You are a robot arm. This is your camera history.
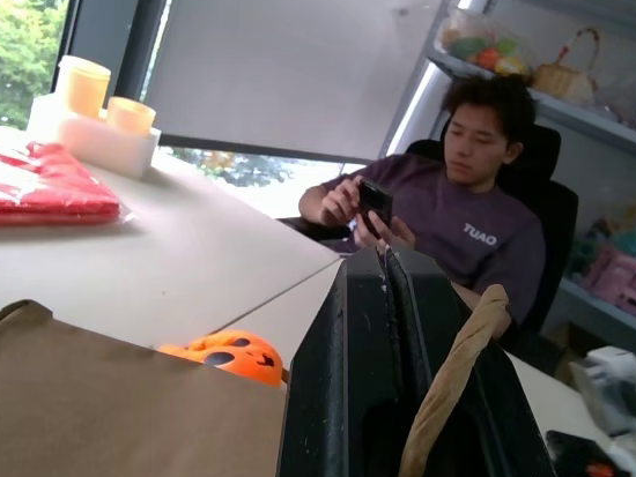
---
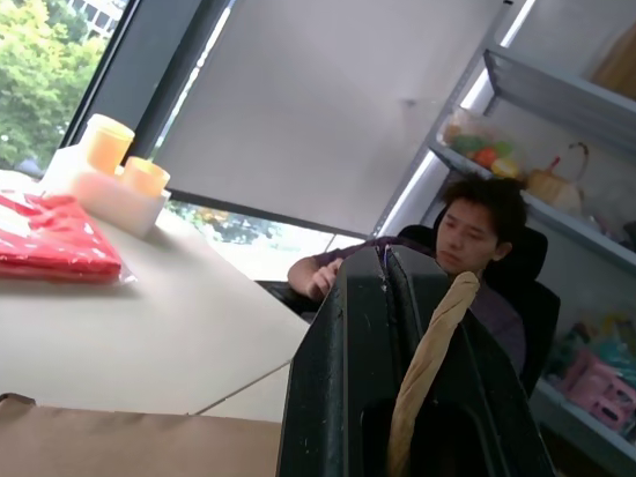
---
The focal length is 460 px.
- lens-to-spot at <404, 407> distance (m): 0.056
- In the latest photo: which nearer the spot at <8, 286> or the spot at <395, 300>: spot at <395, 300>
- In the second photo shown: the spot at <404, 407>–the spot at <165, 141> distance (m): 1.059
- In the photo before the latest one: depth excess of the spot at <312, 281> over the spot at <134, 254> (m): 0.107
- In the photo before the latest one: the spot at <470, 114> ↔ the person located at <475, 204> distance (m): 0.214
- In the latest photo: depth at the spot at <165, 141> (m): 1.027
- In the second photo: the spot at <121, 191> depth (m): 0.630
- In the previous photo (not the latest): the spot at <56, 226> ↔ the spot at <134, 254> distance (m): 0.076
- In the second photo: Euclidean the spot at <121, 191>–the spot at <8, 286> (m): 0.252
